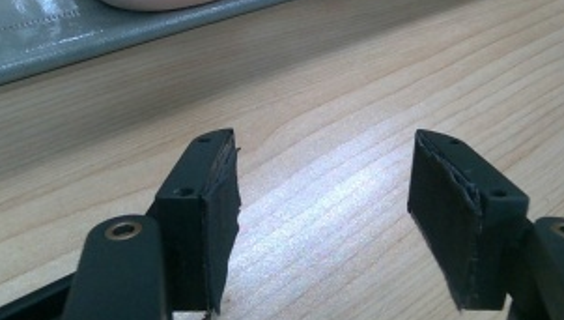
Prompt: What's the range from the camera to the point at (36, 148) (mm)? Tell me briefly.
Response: The point at (36, 148) sits 156 millimetres from the camera.

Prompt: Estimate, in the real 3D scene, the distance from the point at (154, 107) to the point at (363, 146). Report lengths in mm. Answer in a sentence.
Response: The vector from the point at (154, 107) to the point at (363, 146) has a length of 93 millimetres.

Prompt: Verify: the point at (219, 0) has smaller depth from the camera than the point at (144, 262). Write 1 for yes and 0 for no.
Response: 0

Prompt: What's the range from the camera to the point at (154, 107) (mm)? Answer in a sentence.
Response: By my estimate, the point at (154, 107) is 175 millimetres from the camera.

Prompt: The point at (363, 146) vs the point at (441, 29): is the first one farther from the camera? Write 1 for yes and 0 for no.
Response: 0

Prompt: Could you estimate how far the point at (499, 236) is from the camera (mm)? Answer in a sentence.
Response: The distance from the camera to the point at (499, 236) is 77 millimetres.

